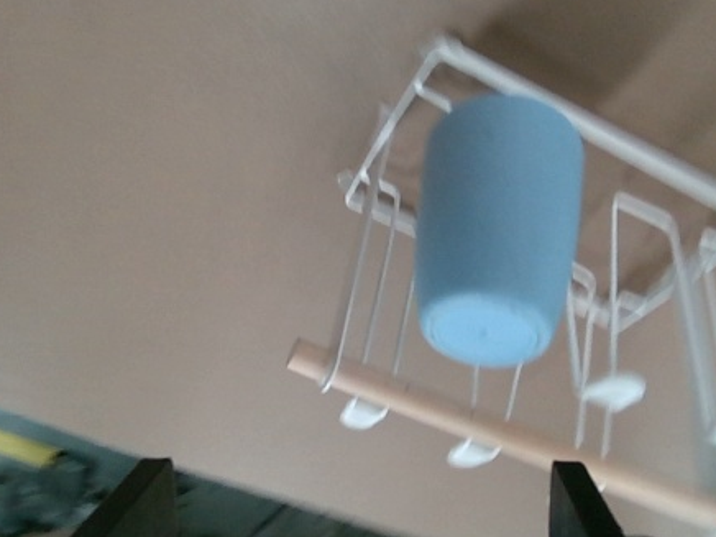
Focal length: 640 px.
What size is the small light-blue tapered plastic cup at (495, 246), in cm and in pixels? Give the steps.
True size: about 11.5 cm
Edges: (484, 367), (509, 95)
Apparent size = sqrt((509 - 484)^2 + (367 - 95)^2) = 273 px
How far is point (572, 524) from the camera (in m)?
0.128
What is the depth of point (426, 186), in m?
0.272
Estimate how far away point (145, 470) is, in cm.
14.2
